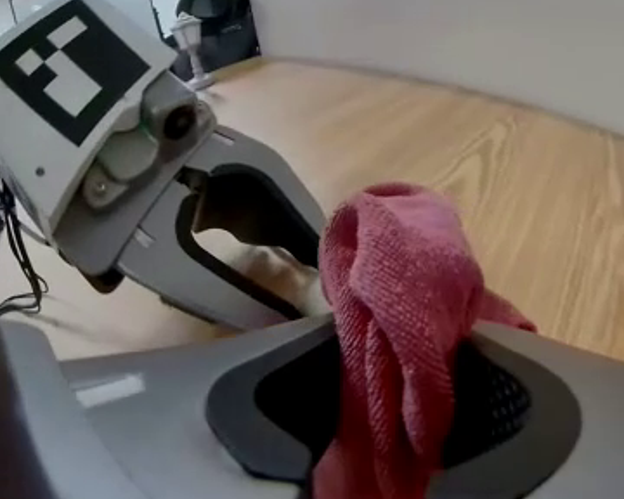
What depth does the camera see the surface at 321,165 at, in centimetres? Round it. About 30 centimetres
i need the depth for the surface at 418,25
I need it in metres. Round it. About 0.35 metres
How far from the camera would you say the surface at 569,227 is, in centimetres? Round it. About 16 centimetres
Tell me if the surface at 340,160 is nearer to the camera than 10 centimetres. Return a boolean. False
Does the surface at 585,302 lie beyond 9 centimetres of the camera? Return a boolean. True
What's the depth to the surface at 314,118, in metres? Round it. About 0.39 metres
